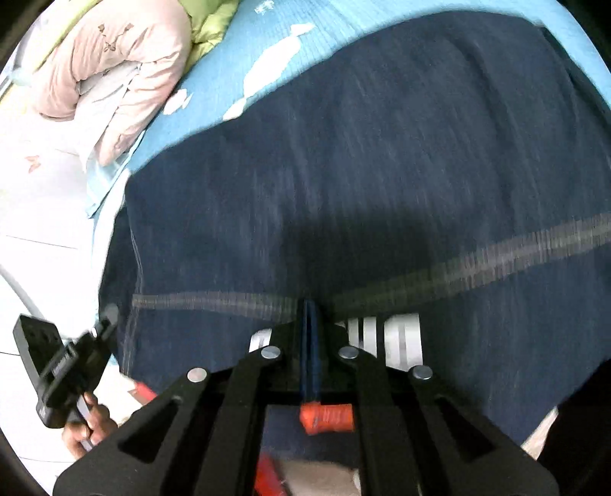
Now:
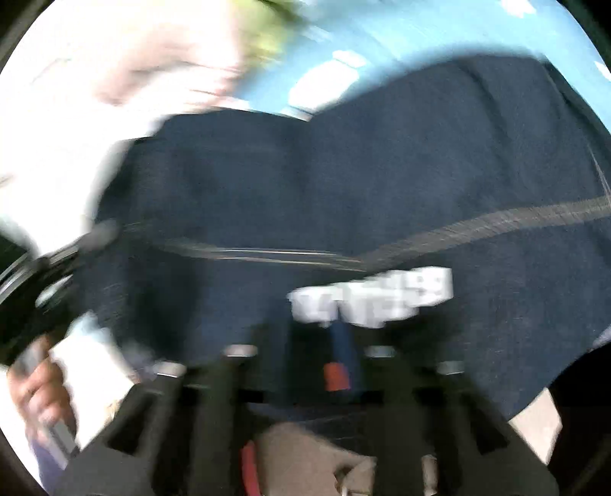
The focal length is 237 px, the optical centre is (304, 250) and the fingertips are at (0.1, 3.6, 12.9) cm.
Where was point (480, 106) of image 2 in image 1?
[467, 85]
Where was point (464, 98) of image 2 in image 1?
[446, 71]
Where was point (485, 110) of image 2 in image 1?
[475, 92]
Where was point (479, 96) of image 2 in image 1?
[465, 70]
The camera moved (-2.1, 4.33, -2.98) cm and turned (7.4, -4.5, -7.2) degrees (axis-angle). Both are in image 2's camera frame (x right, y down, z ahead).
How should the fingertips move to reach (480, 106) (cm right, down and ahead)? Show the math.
In image 1: (467, 85)
Lens distortion: too large to triangulate
Estimated depth ≈ 14.5 cm
Right of the camera ≈ 16.6 cm
Down from the camera ≈ -13.7 cm
Offset = (right, down, depth) - fingertips = (16.6, -13.7, 14.5) - (0.1, 3.6, 12.9) = (16.5, -17.3, 1.6) cm
Between the fingers? no
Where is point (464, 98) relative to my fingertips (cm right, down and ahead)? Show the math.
In image 1: (446, 71)
Lens distortion: too large to triangulate
Estimated depth ≈ 15.6 cm
Right of the camera ≈ 15.8 cm
Down from the camera ≈ -15.0 cm
Offset = (right, down, depth) - fingertips = (15.8, -15.0, 15.6) - (0.1, 3.6, 12.9) = (15.7, -18.6, 2.7) cm
Between the fingers? no
